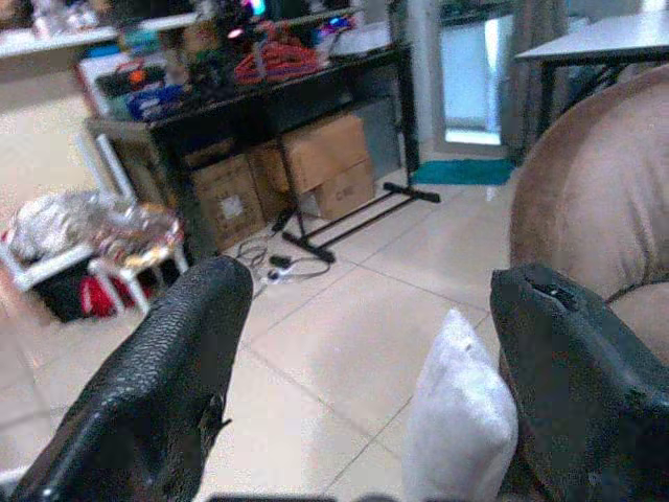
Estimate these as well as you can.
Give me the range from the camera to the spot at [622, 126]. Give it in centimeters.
72.7 centimeters
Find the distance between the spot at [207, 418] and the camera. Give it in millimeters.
69 millimeters
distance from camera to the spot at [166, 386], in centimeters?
6.1 centimeters
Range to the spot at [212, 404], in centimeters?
7.1 centimeters
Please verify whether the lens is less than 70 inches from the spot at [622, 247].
yes
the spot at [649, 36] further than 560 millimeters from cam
yes
